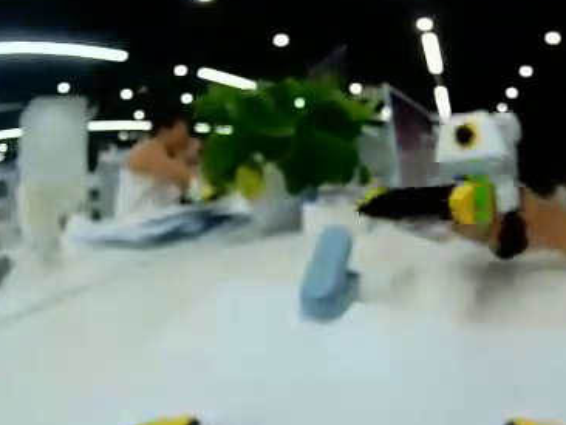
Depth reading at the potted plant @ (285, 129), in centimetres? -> Around 44.2 cm
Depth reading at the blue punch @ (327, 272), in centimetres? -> Around 19.2 cm
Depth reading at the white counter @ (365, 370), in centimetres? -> Around 14.7 cm
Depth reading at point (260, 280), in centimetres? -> Around 29.8 cm
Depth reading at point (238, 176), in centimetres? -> Around 53.7 cm
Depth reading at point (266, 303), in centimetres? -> Around 24.3 cm
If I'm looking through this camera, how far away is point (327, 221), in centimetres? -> Around 48.2 cm
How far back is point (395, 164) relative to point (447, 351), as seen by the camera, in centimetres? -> Around 41.7 cm
